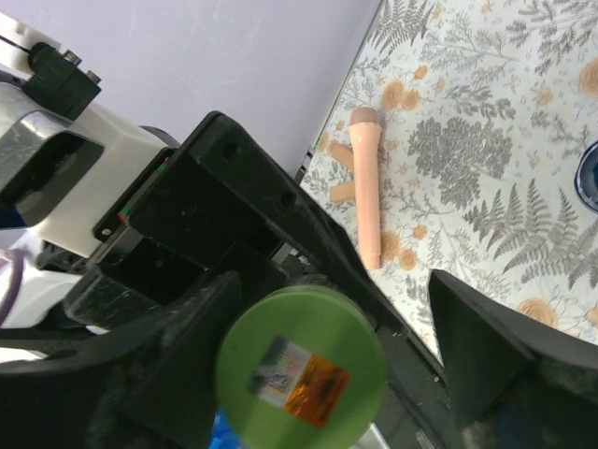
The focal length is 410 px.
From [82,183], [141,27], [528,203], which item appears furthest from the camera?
[141,27]

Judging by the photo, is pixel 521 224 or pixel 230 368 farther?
pixel 521 224

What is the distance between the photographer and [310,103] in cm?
77.4

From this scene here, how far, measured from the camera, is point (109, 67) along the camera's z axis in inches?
24.29

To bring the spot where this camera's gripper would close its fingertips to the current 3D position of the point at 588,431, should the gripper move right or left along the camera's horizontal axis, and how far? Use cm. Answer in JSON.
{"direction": "right", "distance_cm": 2.9}

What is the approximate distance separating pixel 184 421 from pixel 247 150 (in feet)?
0.339

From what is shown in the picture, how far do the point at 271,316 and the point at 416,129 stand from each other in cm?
47.1

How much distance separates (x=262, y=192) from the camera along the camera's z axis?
174 millimetres

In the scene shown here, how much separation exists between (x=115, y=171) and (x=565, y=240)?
37.5cm

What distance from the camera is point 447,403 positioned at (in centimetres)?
43.5

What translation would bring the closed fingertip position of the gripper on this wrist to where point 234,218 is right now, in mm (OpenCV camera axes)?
(-43, -23, 45)

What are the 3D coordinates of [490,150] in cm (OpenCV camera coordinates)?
(21.5, -8.4, 43.7)

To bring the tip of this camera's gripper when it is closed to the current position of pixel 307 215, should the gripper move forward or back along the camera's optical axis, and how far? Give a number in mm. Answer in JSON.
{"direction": "forward", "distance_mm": 30}

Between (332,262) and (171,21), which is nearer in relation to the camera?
(332,262)

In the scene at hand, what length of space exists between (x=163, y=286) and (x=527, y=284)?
345mm

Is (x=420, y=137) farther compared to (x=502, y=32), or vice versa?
(x=420, y=137)

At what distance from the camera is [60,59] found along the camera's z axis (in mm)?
135

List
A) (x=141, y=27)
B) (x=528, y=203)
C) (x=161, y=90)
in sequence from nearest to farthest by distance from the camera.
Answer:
(x=528, y=203), (x=141, y=27), (x=161, y=90)

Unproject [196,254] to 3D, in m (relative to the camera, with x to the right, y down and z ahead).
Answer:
(-0.047, 0.014, 0.191)

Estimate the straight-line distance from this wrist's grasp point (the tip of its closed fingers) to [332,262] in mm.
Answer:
30

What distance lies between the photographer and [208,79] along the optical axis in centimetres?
68.0

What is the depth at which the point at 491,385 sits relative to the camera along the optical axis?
87mm

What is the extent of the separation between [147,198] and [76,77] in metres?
0.050

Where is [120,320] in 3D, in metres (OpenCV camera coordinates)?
(-0.071, 0.038, 0.168)

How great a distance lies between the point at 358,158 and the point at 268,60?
262 millimetres

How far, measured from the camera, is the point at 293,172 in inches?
33.31

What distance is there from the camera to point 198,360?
10.8 centimetres
